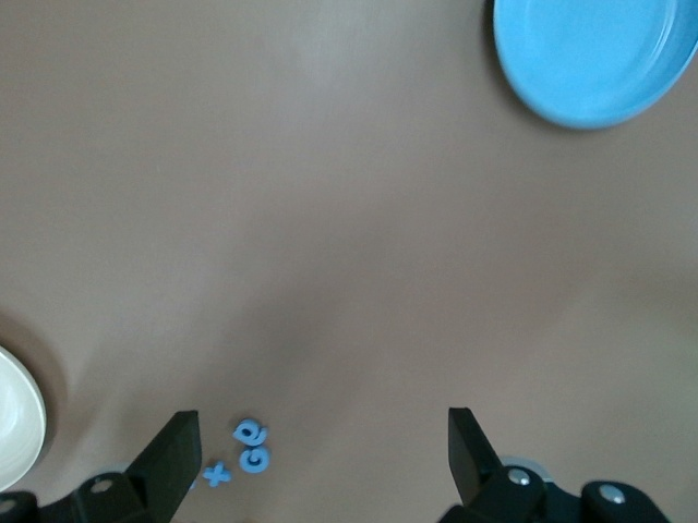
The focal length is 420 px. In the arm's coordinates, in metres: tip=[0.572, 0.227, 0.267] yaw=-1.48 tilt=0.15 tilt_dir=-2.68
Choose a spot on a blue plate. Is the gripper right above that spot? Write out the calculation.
Blue plate: pixel (587, 62)
Going straight down, the gripper lands at: (323, 255)
Error right in the picture: about 0.250 m
Error up in the picture: about 0.180 m
Picture right, in the arm's axes = (cos(yaw), sin(yaw)) = (cos(-1.48), sin(-1.48)) = (0.091, -0.996)
Picture up, in the arm's axes = (-sin(yaw), cos(yaw)) = (0.996, 0.091)
Move = error right * picture right + error up * picture up = 0.250 * (0.091, -0.996) + 0.180 * (0.996, 0.091) = (0.202, -0.233) m
New position = tip + move = (0.572, 0.227) + (0.202, -0.233) = (0.774, -0.006) m
Distance to move = sqrt(0.202^2 + (-0.233)^2) = 0.308 m
Lined up (within 0.02 m)? 0.308 >= 0.02, so no
